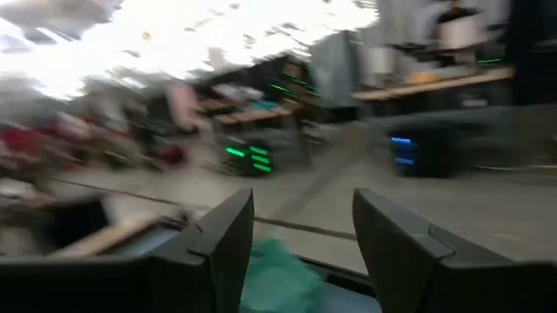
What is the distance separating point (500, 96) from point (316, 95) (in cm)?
211.3

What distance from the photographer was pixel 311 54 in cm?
375.7

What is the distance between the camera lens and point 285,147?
410.5 centimetres

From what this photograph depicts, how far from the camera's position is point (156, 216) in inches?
30.93

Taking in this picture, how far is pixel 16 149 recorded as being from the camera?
12.143ft

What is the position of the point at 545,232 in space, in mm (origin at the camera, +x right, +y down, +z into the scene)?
(1471, 416, 1534)

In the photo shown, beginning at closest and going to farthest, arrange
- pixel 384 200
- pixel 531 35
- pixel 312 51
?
pixel 384 200
pixel 531 35
pixel 312 51

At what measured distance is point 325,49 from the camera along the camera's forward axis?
11.905 ft

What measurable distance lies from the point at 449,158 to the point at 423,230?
9.409 feet

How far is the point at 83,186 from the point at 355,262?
12.777 feet

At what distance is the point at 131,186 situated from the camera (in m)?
4.087

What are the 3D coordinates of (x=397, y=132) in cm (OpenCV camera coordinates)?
(111.5, -22.0, 259.3)

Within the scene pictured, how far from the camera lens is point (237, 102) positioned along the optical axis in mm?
4524

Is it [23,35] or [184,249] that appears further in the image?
[23,35]

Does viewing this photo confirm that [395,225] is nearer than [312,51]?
Yes

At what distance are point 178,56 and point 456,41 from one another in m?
4.094

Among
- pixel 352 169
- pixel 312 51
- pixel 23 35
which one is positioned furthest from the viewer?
pixel 23 35

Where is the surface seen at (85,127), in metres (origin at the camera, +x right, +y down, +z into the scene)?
(-3.109, -0.476, 4.594)

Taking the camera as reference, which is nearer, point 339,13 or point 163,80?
point 339,13

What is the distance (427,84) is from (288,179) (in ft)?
5.621

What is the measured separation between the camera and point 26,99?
4.244 m

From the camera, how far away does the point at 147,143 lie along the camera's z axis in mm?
4988

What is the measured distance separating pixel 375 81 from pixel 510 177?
1.384 m
